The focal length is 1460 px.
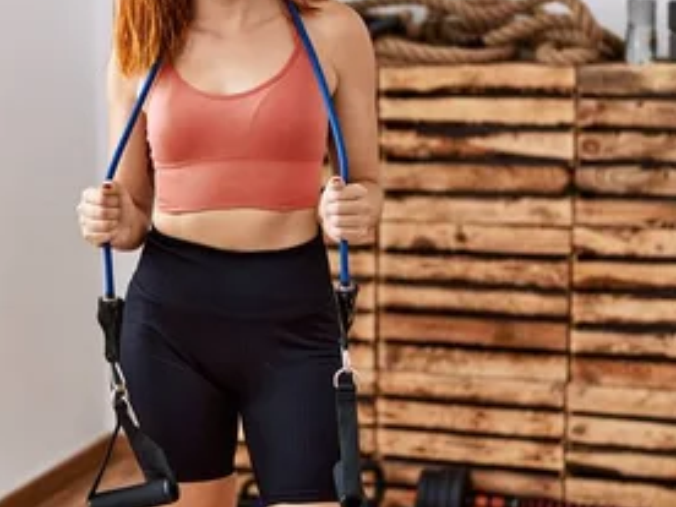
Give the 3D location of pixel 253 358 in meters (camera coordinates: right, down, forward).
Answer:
(-0.12, 0.14, 2.01)

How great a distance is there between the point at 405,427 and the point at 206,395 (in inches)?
67.7

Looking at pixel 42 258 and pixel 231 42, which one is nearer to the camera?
pixel 231 42

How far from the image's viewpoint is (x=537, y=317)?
3.58m

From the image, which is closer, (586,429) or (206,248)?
(206,248)

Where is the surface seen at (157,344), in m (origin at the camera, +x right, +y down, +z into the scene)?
(-0.25, 0.13, 2.03)

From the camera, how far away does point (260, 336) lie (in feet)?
6.57

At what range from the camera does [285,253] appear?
6.67ft

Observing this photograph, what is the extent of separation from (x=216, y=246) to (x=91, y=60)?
7.12 ft

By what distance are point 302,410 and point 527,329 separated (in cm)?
166

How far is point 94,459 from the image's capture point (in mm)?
4125

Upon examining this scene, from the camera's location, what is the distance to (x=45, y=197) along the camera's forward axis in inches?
151

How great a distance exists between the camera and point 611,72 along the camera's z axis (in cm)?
344

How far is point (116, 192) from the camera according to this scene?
2.02m

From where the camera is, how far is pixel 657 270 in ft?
11.4

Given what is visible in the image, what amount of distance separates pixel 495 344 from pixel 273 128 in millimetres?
1737

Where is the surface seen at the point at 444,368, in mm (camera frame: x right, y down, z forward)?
(262, 284, 3650)

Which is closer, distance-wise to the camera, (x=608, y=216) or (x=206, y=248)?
(x=206, y=248)

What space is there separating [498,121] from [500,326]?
0.50 meters

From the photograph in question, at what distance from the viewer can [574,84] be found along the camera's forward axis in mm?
3462

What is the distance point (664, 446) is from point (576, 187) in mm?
652
